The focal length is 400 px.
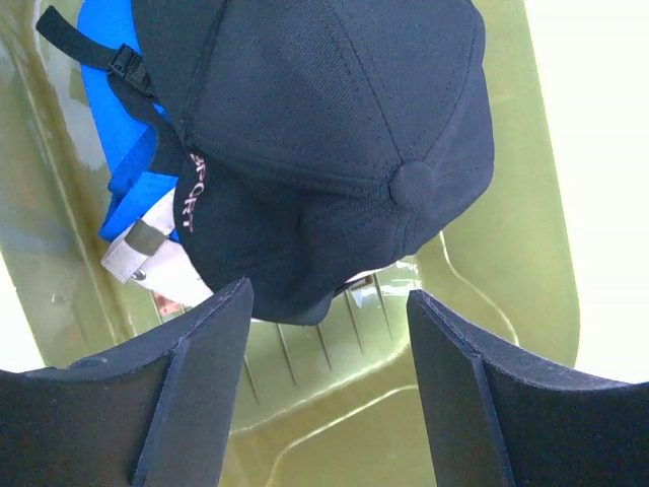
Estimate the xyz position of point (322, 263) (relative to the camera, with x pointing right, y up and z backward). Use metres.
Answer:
(-0.003, -0.007, -0.165)

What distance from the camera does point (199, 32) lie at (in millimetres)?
189

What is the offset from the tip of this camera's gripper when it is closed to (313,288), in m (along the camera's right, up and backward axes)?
(-0.007, 0.000, -0.029)

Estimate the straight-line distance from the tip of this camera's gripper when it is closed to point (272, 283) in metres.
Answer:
0.05

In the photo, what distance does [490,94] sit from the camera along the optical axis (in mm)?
255

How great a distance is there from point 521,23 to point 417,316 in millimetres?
197

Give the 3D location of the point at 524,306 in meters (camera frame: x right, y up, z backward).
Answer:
(0.137, -0.042, -0.278)

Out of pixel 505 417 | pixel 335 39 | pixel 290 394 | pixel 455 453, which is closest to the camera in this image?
pixel 505 417

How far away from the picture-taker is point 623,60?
0.31 m

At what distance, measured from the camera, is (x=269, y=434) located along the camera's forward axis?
30.1cm

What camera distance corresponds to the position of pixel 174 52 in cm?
20.3

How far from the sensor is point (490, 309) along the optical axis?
0.30m

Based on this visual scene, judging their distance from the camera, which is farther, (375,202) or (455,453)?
(375,202)

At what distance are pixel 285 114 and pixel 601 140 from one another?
0.34m

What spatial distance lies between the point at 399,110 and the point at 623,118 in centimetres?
30.9

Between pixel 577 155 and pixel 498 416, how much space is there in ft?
1.24

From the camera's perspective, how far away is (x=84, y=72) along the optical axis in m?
0.22

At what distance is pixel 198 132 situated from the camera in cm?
16.5

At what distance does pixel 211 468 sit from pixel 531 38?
0.863ft

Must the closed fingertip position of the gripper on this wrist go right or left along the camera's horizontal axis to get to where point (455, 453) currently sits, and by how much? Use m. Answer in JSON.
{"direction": "right", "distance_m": 0.030}

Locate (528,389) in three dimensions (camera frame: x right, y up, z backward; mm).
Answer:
(30, -22, -60)

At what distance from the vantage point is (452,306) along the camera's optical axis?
1.107ft

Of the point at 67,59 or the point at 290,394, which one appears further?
the point at 290,394

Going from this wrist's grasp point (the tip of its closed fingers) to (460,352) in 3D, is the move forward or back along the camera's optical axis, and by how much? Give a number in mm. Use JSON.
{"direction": "back", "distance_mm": 59}

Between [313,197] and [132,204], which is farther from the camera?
[132,204]

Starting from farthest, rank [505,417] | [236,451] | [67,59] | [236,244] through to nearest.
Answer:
1. [236,451]
2. [67,59]
3. [236,244]
4. [505,417]

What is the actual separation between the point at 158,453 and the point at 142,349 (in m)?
0.02
